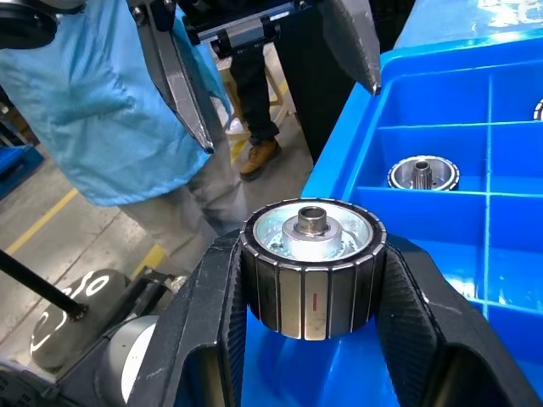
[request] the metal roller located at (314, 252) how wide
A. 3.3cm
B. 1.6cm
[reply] A.
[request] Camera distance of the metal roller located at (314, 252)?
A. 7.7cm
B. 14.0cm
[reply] A.
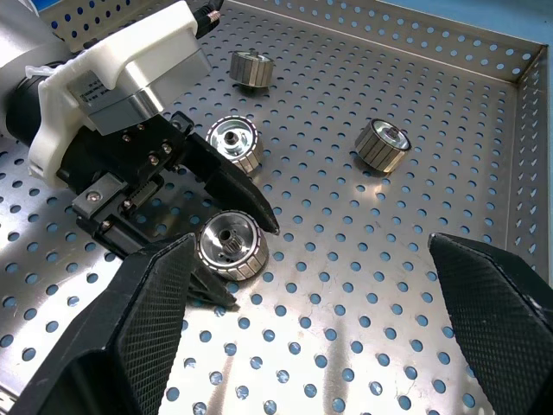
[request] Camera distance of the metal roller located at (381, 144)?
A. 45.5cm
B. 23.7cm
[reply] B.
